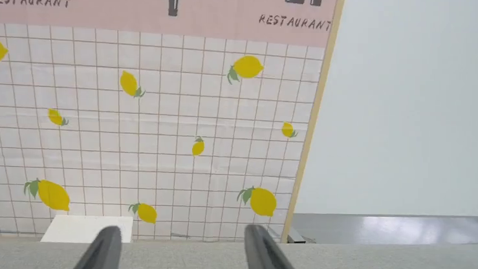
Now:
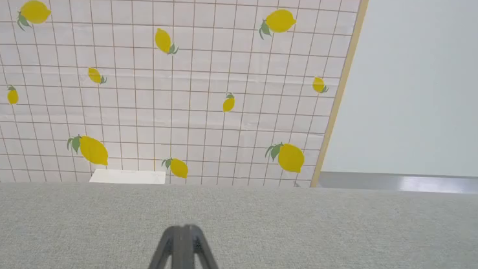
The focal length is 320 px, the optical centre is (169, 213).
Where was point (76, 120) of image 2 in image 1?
[34, 163]
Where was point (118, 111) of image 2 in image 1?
[81, 154]
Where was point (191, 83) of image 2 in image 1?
[158, 127]
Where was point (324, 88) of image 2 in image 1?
[293, 133]
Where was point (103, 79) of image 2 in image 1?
[64, 121]
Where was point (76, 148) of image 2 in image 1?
[33, 193]
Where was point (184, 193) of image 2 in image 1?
[150, 257]
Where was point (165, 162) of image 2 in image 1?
[132, 207]
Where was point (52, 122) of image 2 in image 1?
[8, 165]
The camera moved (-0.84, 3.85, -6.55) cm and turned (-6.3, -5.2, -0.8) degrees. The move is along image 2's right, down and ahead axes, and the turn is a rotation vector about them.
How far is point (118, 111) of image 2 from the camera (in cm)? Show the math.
Same point in image 1: (81, 154)
Lens distortion: small
With the camera's turn undone = (81, 154) rotated by (6.3, 5.2, 0.8) degrees = (111, 117)
Parallax in x = 111 - 118 = -7 px, too small to triangulate
Depth by eye ≈ 89.7 cm
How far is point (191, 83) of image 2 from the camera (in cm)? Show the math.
Same point in image 1: (158, 127)
Lens distortion: small
With the camera's turn undone = (158, 127) rotated by (6.3, 5.2, 0.8) degrees = (189, 88)
Parallax in y = 88 - 83 = 5 px, too small to triangulate
Depth by eye ≈ 85.3 cm
